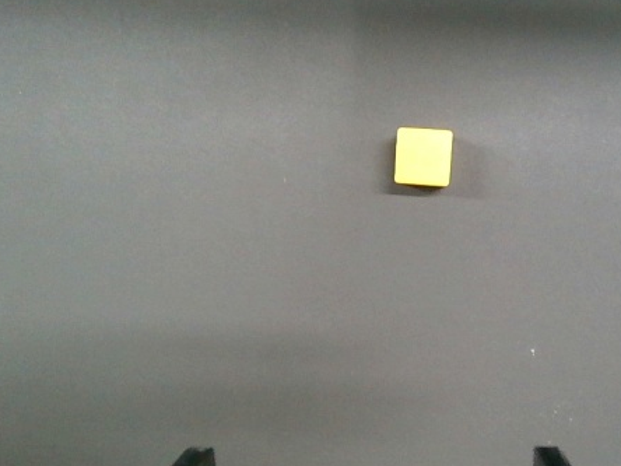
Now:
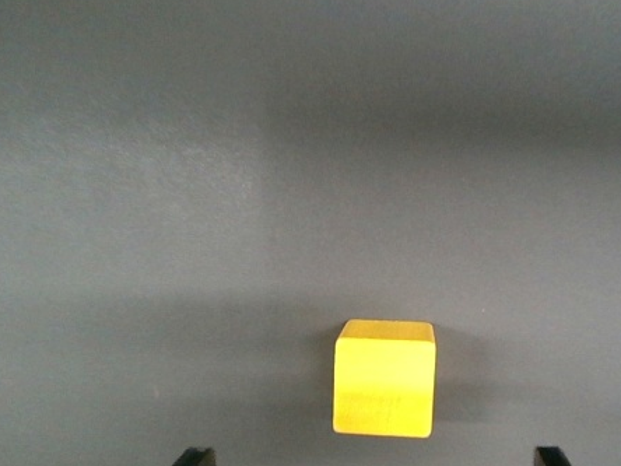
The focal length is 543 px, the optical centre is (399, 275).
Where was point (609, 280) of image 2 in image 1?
[554, 111]
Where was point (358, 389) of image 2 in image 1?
[408, 155]
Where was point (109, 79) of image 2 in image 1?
out of view
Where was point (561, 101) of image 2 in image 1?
[529, 1]
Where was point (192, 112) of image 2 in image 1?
[311, 6]
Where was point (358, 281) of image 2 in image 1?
[406, 109]
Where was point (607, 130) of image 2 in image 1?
[555, 20]
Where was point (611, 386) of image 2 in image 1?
[555, 177]
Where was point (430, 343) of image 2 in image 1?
[447, 130]
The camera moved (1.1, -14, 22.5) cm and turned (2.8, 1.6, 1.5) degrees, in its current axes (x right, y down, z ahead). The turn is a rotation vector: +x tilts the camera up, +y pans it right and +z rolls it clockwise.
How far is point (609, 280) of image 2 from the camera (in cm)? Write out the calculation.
In image 1: (554, 111)
Lens distortion: small
Corrected for the turn = (554, 111) rotated by (-2.8, -1.6, -1.5) degrees = (532, 137)
Parallax in y = 137 - 280 = -143 px
Pixels from centre = 137 - 275 = -138 px
Depth = (focal length × move down - pixels from centre × move ahead) / parallax = (543 × (-14) - (-138) × 22.5) / (-143) = (-7602 - (-3105)) / (-143) = -4497 / (-143) = 31.4 cm
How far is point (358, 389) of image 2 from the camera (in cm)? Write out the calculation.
In image 1: (408, 155)
Lens distortion: small
Corrected for the turn = (408, 155) rotated by (-2.8, -1.6, -1.5) degrees = (390, 183)
Parallax in y = 183 - 389 = -206 px
Pixels from centre = 183 - 275 = -92 px
Depth = (focal length × move down - pixels from centre × move ahead) / parallax = (543 × (-14) - (-92) × 22.5) / (-206) = (-7602 - (-2070)) / (-206) = -5532 / (-206) = 26.9 cm
